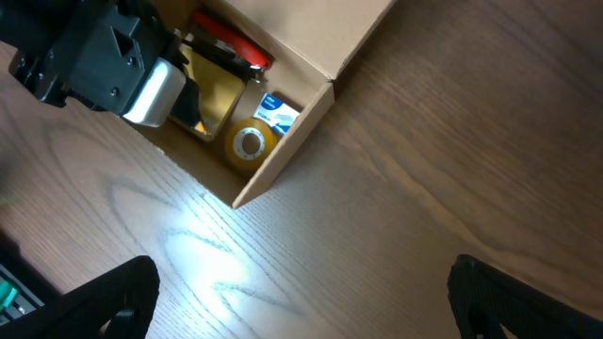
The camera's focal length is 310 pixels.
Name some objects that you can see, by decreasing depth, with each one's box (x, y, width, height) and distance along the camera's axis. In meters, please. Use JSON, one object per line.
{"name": "yellow tape roll", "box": [225, 118, 53, 52], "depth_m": 0.334}
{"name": "blue and white box", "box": [253, 93, 47, 43], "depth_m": 0.327}
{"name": "red utility knife", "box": [193, 11, 78, 59], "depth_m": 0.324}
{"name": "cardboard box", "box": [135, 0, 260, 208], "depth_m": 0.238}

